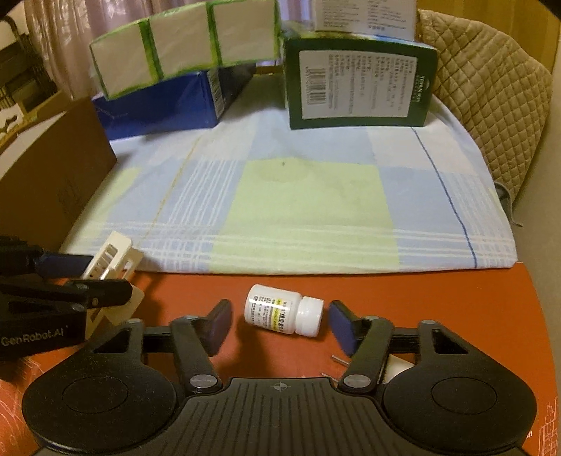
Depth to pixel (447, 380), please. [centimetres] 5 cm
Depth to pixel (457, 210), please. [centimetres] 23 cm
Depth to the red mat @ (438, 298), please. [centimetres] 18 cm
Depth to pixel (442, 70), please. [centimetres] 37 cm
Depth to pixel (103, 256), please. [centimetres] 16 cm
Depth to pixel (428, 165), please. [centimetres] 27 cm
